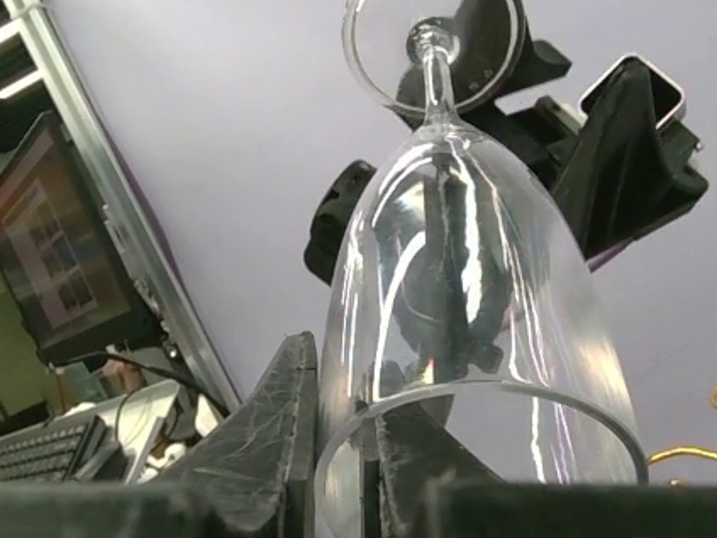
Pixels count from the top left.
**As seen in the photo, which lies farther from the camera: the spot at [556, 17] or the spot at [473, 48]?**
the spot at [556, 17]

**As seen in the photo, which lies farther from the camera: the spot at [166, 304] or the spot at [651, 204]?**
the spot at [166, 304]

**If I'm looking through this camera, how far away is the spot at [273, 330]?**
30.8 inches

